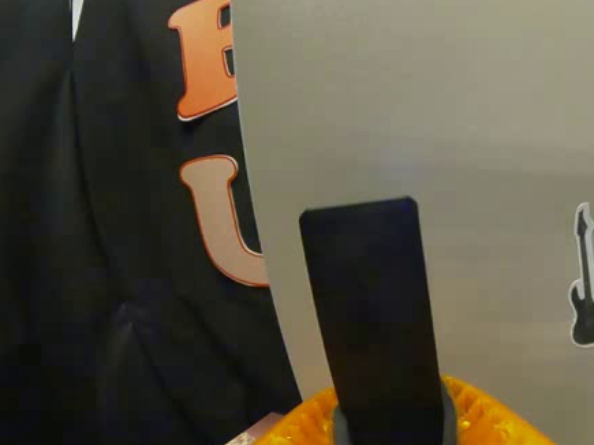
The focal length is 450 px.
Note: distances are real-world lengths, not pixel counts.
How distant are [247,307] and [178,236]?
226 millimetres

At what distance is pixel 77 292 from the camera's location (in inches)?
37.58

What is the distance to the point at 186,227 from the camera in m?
0.922

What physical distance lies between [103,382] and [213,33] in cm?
91.6

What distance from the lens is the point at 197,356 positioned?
0.955 metres

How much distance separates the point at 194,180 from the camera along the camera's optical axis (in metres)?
0.894

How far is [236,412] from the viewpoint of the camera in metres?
0.944

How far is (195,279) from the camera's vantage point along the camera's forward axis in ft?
3.053

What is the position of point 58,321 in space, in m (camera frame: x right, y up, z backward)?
(-0.572, -0.264, -0.920)

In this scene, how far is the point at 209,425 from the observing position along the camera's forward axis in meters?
0.955

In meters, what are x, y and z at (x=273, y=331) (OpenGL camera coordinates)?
(-0.053, -0.243, -0.861)

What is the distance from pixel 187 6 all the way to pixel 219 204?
51.1 cm

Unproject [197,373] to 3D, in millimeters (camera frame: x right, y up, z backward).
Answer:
(-242, -389, -956)

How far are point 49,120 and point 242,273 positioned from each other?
65.2 centimetres

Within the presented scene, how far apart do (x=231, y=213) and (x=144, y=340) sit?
1.382 ft

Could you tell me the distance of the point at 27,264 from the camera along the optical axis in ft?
2.952

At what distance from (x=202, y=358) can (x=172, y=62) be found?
29.07 inches

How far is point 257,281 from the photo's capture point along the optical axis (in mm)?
856
